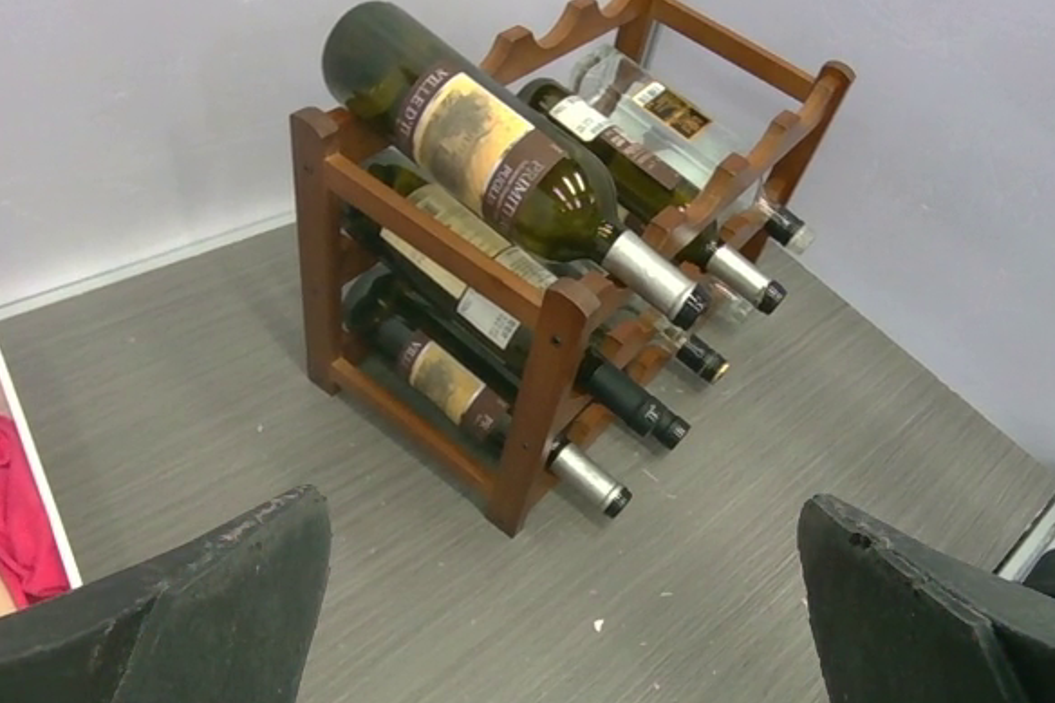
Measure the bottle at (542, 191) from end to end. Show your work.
Real size ~ 28.6 cm
Edges: (333, 30), (699, 312)
Apparent size = sqrt((699 - 333)**2 + (312 - 30)**2) = 462 px
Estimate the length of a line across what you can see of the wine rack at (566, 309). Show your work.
Real size ~ 31.1 cm
Edges: (295, 199), (598, 437)
Apparent size = sqrt((598 - 295)**2 + (437 - 199)**2) = 385 px
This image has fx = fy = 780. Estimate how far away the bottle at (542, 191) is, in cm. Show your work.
Distance from the camera = focal length * real size / apparent size = 780 * 28.6 / 462 = 48.3 cm
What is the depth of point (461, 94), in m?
0.47
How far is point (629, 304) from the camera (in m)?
0.62
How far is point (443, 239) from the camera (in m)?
0.47
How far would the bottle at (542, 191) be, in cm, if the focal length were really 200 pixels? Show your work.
Distance from the camera = focal length * real size / apparent size = 200 * 28.6 / 462 = 12.4 cm
